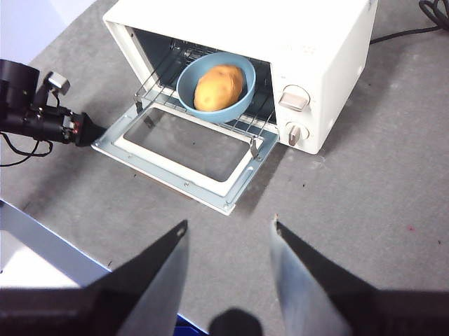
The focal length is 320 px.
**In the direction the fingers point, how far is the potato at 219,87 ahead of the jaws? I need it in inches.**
That'd be 13 in.

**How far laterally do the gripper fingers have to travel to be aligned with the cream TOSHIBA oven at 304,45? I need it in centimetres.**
9 cm right to line up with the cream TOSHIBA oven at 304,45.

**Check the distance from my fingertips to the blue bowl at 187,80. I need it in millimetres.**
380 mm away.

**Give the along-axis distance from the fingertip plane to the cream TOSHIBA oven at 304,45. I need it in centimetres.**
28 cm ahead.

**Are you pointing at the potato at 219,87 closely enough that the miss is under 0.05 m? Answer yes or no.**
yes

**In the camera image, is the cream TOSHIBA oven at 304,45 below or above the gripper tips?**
The cream TOSHIBA oven at 304,45 appears above the gripper tips in the camera image.

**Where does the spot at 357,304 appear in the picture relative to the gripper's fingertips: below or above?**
In the picture, the spot at 357,304 is below the gripper's fingertips.

